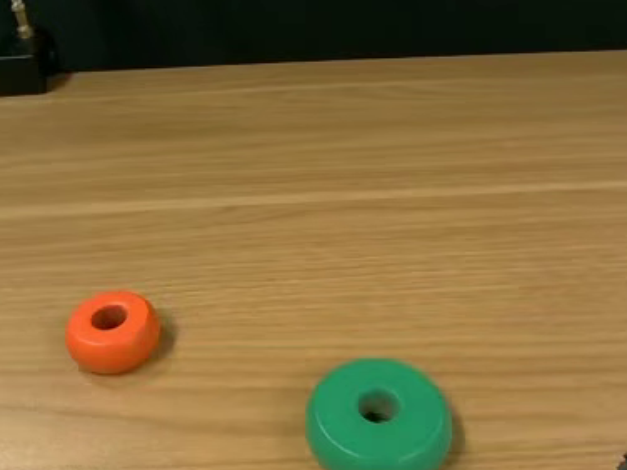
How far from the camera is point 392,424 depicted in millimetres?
249

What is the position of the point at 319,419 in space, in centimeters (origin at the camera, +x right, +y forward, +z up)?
(0.2, 25.3, -7.3)

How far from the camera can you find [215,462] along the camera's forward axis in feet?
0.851

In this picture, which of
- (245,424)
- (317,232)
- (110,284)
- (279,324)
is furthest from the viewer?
(317,232)

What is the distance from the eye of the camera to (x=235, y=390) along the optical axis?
11.42 inches

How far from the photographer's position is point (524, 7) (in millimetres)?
680

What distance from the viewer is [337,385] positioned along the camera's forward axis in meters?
0.266

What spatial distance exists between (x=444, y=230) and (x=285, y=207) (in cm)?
9.9

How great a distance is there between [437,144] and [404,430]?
27.3 centimetres

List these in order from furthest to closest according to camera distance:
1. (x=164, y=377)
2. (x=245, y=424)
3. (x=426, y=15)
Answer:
(x=426, y=15), (x=164, y=377), (x=245, y=424)

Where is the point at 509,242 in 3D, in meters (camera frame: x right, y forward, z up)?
(0.113, 0.377, -0.005)

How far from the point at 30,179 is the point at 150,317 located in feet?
0.661

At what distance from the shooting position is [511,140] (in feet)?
1.565

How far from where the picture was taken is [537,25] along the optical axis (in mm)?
689

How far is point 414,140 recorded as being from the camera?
47.8 centimetres

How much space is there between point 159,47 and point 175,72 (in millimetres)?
140

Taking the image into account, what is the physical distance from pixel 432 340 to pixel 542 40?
49.8 centimetres

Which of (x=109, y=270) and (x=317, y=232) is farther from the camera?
(x=317, y=232)

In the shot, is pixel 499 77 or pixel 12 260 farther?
pixel 499 77

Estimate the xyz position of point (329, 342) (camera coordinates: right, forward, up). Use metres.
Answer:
(0.008, 0.314, -0.052)

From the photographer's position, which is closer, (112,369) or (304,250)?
(112,369)

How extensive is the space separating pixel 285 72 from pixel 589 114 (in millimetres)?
257

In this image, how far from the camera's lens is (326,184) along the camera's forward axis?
43.2 centimetres
